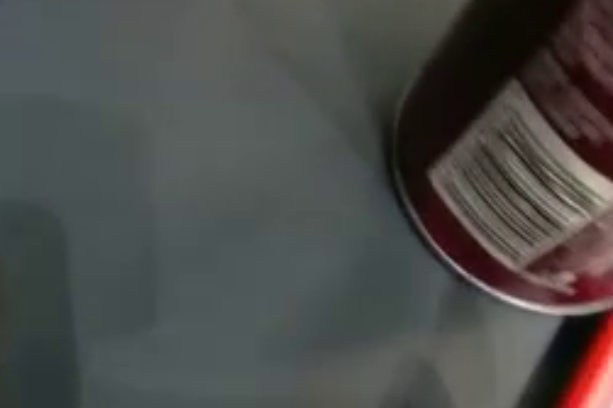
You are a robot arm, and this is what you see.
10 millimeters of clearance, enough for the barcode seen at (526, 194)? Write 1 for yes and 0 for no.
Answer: 0
